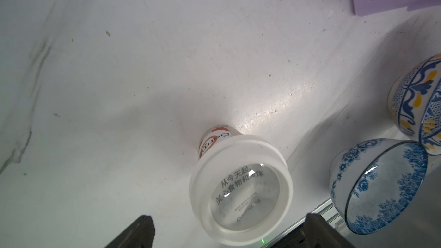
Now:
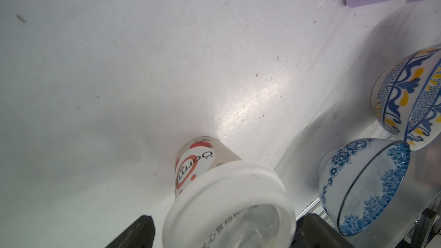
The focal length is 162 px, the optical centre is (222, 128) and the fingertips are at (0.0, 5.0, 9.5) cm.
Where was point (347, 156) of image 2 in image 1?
[357, 153]
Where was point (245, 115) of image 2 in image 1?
[259, 109]
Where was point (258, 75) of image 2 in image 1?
[271, 75]
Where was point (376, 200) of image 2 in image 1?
[393, 204]
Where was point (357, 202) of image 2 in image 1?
[372, 205]
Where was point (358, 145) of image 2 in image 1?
[369, 143]
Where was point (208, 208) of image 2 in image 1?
[220, 161]
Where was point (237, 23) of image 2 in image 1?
[254, 32]
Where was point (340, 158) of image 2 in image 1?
[350, 155]
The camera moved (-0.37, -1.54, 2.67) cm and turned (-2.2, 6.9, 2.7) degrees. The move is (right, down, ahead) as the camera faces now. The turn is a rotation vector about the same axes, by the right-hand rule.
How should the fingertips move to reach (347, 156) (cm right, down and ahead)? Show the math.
In image 1: (357, 153)
Lens distortion: small
With the camera's turn undone = (357, 153) rotated by (2.2, -6.9, -2.7) degrees = (327, 139)
Disparity in x = 327 - 347 = -20 px
Pixels from centre = 327 - 222 = 105 px
Depth = (focal length * move right - pixels from centre * move ahead) / disparity = (162 * (-0.37) - 105 * 2.67) / (-20) = (-59.94 - 280.35) / (-20) = -340.29 / (-20) = 17.0 cm
Right of the camera ≈ 13.1 cm
Down from the camera ≈ 2.7 cm
From the fingertips = (right, down, depth) - fingertips = (13.1, 2.7, 17.0) - (0.0, 5.0, 9.5) = (13.1, -2.3, 7.5) cm
Would the fingertips close on that exact spot? no
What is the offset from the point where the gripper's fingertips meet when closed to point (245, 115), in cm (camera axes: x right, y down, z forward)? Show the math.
In image 1: (259, 109)
Lens distortion: small
With the camera's turn undone = (259, 109) rotated by (2.2, -6.9, -2.7) degrees = (238, 102)
Disparity in y = 102 - 115 = -13 px
Pixels from centre = 102 - 128 = -26 px
Depth = (focal length * move down - pixels from centre * move ahead) / disparity = (162 * (-1.54) - (-26) * 2.67) / (-13) = (-249.48 - (-69.42)) / (-13) = -180.06 / (-13) = 13.9 cm
Right of the camera = (x - centre x) * depth / focal length = (245 - 222) * 13.9 / 162 = 2.0 cm
Down from the camera = (y - centre y) * depth / focal length = (115 - 128) * 13.9 / 162 = -1.1 cm
From the fingertips = (right, down, depth) - fingertips = (2.0, -1.1, 13.9) - (0.0, 5.0, 9.5) = (2.0, -6.1, 4.4) cm
Would the fingertips close on that exact spot? no
